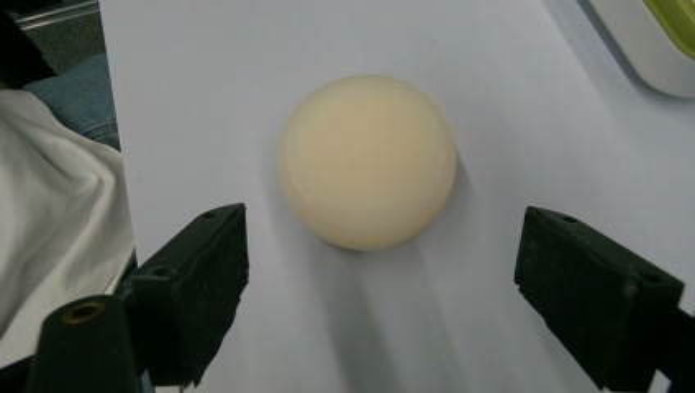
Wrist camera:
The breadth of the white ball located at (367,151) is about 6.2 centimetres.
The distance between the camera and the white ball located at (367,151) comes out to 12.1 centimetres.
